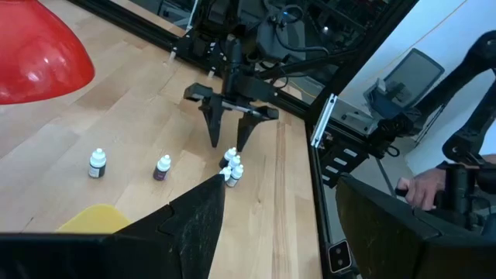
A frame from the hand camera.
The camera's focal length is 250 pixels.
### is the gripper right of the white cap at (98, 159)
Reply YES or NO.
YES

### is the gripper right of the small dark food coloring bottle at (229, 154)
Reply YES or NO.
YES

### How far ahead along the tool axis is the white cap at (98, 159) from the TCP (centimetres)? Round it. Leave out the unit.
19

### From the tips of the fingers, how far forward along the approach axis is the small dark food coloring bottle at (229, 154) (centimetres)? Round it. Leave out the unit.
30

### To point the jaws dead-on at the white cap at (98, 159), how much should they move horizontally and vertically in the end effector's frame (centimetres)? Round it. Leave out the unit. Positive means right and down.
[-20, 7]

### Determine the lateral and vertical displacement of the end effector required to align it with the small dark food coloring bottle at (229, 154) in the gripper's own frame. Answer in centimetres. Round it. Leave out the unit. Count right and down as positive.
[-5, 11]

